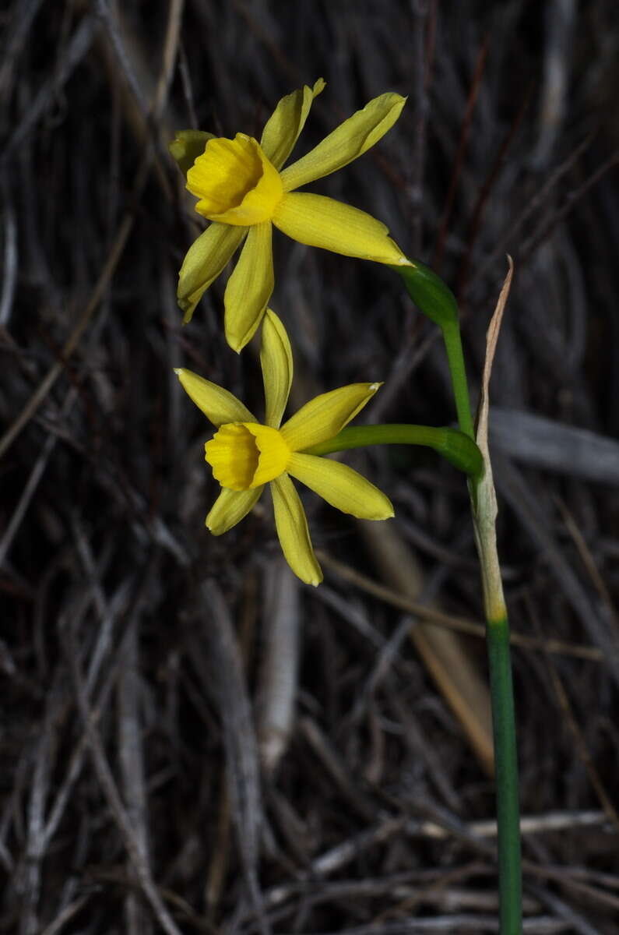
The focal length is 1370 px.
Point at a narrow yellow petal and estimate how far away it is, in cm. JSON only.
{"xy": [336, 228], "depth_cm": 11.6}
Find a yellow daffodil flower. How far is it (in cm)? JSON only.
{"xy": [283, 453], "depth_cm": 12.2}
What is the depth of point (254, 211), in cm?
12.0
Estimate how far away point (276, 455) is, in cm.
12.2
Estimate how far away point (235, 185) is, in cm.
12.7
